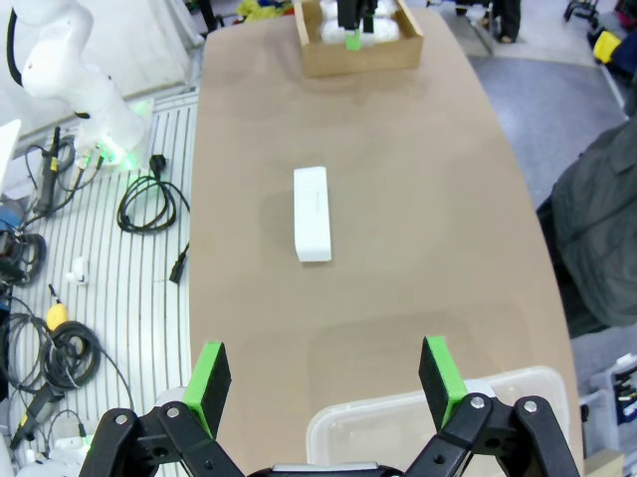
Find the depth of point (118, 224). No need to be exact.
74cm

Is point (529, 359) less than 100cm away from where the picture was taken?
yes

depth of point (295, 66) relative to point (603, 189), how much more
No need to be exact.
18cm

